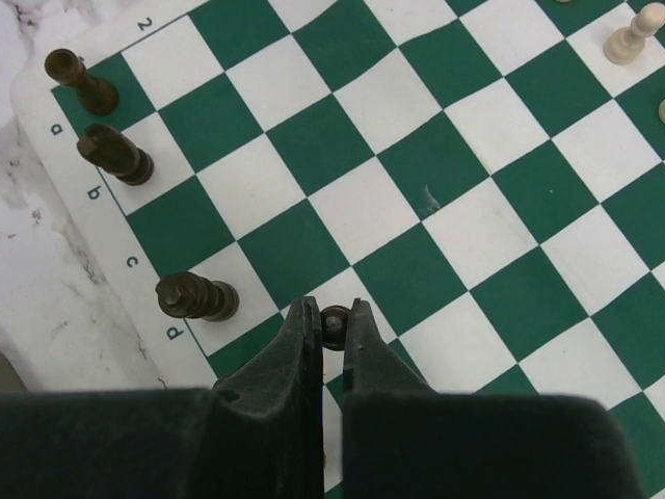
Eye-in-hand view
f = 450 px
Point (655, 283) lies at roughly 19 cm from the camera.
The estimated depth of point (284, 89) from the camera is 21 cm.
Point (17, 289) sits 21 cm from the camera.
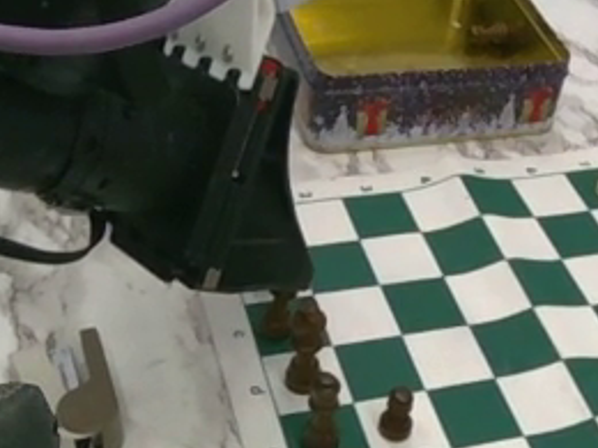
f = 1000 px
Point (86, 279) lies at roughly 53 cm from the camera.
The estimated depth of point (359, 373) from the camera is 49 cm.
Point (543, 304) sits 53 cm from the camera.
